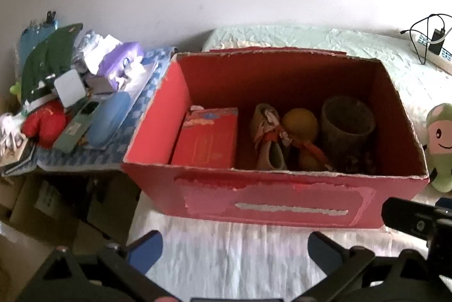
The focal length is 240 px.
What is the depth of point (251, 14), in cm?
57.6
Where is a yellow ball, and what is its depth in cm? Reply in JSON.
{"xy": [300, 123], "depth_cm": 31.4}
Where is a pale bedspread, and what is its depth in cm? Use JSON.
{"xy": [230, 260], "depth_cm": 28.6}
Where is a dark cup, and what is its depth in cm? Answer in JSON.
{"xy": [348, 126], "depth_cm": 34.5}
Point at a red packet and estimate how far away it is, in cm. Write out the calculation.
Position in the image: (206, 137)
Edge pixels: (178, 135), (237, 139)
Span in the image = sqrt((237 - 178)^2 + (139 - 135)^2) = 59 px
Physical span: about 8.6 cm
Depth = focal length * physical span / span in the image = 240 * 8.6 / 59 = 35.0 cm
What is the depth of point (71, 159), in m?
0.438
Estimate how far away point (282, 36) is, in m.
0.548
